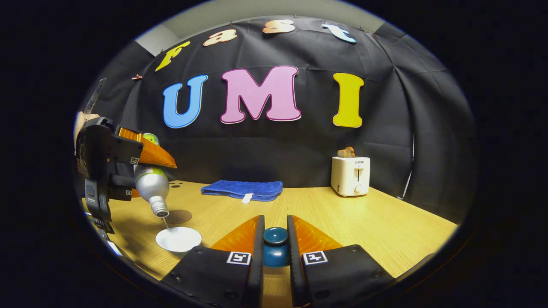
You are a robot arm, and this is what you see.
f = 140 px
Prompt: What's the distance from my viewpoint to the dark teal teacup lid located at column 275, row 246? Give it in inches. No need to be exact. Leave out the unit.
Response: 4

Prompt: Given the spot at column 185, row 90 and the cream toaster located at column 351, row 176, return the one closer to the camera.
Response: cream toaster located at column 351, row 176

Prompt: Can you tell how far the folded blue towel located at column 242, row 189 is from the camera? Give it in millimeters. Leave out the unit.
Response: 593

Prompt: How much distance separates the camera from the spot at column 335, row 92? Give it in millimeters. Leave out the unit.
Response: 541

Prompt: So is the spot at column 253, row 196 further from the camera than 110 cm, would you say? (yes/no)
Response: no

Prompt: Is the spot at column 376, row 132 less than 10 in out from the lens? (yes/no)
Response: no

